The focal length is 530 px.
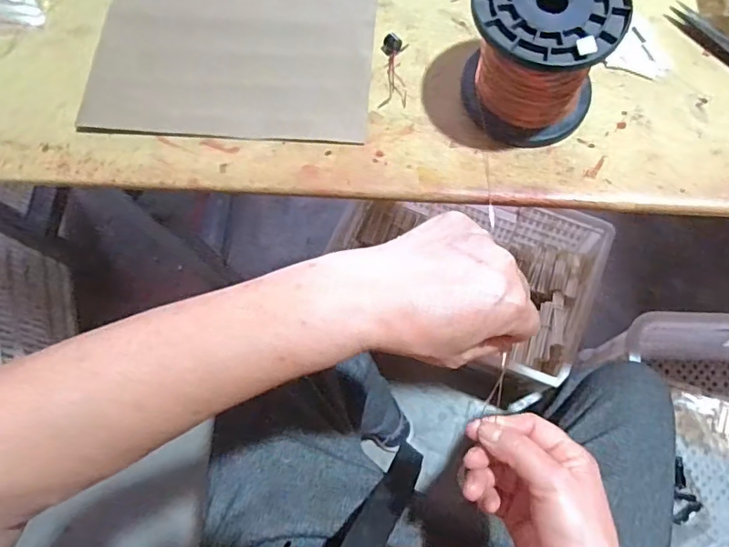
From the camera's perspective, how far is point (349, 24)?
1.416 feet

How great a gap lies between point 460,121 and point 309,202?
0.845 meters

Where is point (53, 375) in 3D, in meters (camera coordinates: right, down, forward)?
(-0.137, 0.046, 0.258)

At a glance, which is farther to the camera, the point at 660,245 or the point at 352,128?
the point at 660,245

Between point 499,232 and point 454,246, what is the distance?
0.742m

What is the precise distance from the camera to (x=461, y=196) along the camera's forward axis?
0.373 meters

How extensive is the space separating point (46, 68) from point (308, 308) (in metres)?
0.326

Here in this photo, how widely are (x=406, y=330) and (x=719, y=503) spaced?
0.997 metres

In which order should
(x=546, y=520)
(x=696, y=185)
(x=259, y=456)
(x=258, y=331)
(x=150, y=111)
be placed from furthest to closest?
(x=259, y=456), (x=150, y=111), (x=696, y=185), (x=546, y=520), (x=258, y=331)

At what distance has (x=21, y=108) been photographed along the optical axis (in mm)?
434

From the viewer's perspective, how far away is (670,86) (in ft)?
1.266

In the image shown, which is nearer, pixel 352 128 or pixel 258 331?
pixel 258 331

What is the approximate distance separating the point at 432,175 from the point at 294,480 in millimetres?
320

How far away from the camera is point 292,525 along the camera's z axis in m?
0.490

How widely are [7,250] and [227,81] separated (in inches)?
31.72

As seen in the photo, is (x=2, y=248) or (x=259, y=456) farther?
(x=2, y=248)

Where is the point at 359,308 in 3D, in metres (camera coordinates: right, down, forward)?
(-0.001, 0.017, 0.265)

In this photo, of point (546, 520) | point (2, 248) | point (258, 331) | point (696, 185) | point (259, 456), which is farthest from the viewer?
point (2, 248)

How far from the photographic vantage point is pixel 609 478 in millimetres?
509

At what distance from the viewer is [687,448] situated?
958mm

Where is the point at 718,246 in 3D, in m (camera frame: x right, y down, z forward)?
(0.752, -0.058, 1.049)

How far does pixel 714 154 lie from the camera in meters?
0.367

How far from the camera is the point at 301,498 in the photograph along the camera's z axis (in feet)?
1.656
